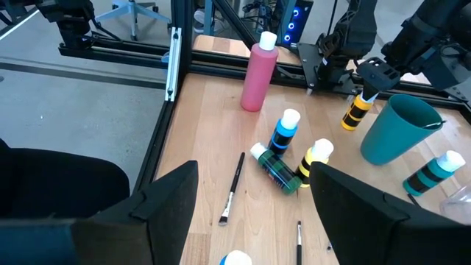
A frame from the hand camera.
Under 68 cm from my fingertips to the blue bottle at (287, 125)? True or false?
True.

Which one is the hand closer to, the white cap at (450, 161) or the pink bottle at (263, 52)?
pink bottle

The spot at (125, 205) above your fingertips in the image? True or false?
False.

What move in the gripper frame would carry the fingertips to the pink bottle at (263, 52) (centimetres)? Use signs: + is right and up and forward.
4.0, 3.6, 34.4

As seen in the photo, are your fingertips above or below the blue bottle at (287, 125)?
Below.

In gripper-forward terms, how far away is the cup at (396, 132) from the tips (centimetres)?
27.1

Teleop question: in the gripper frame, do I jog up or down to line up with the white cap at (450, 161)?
down

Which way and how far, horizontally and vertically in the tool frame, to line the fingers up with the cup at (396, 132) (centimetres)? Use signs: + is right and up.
25.6, -8.6

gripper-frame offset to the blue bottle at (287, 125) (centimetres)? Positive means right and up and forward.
7.3, -7.1, 26.6

